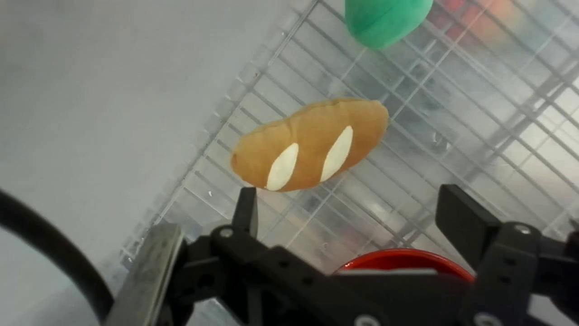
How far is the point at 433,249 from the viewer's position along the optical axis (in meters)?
0.327

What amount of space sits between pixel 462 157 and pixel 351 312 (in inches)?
10.98

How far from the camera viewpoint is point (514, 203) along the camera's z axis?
312 mm

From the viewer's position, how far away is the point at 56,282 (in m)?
0.367

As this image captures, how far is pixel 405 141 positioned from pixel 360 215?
8.2 centimetres

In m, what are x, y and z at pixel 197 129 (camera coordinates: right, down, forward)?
(-0.091, -0.034, 0.323)

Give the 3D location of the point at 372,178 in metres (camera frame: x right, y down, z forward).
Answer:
(0.078, 0.014, 0.318)

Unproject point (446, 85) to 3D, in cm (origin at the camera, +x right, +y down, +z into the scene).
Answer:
(13.9, -7.0, 29.7)

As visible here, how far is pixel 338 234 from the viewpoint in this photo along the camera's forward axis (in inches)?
13.07

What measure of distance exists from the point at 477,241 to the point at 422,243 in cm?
21.0

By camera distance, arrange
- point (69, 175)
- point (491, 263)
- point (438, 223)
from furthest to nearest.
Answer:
point (69, 175) → point (438, 223) → point (491, 263)

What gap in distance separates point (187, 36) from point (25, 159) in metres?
0.213

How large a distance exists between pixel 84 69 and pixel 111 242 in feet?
0.585

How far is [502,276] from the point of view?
0.286 ft

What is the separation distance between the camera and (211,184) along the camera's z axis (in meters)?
0.332

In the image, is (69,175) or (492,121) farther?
(69,175)

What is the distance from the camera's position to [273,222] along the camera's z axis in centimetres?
33.5

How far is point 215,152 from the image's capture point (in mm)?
326

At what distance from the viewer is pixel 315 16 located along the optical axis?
0.295 meters

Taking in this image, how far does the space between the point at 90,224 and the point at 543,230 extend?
0.451 metres

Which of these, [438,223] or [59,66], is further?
[59,66]

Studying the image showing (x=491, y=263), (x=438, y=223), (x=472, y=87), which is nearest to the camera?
(x=491, y=263)
